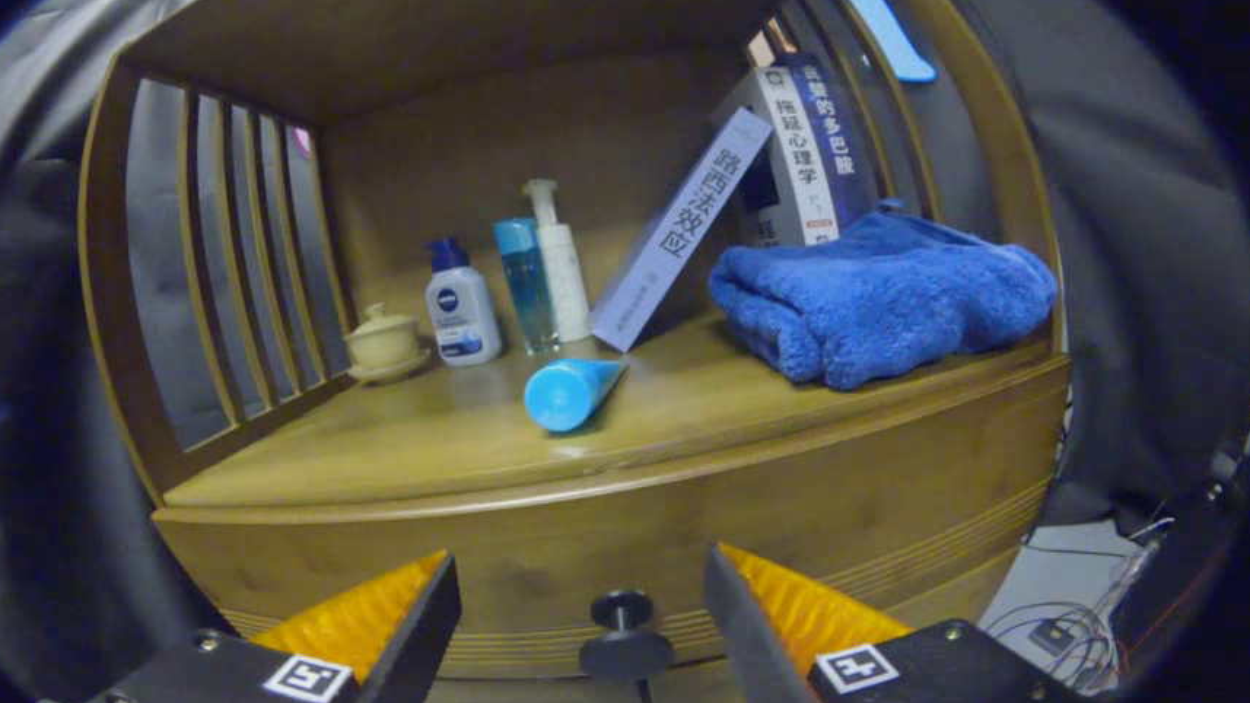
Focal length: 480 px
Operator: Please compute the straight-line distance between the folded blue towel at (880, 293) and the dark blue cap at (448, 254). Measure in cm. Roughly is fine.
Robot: 37 cm.
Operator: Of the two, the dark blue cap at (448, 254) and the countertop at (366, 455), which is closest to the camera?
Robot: The countertop.
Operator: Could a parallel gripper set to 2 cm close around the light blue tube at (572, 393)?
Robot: Nope.
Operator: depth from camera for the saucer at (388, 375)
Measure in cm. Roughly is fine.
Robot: 44 cm.
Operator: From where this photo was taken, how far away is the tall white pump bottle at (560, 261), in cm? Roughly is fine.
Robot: 45 cm.
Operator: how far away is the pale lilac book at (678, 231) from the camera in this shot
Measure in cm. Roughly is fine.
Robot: 34 cm.
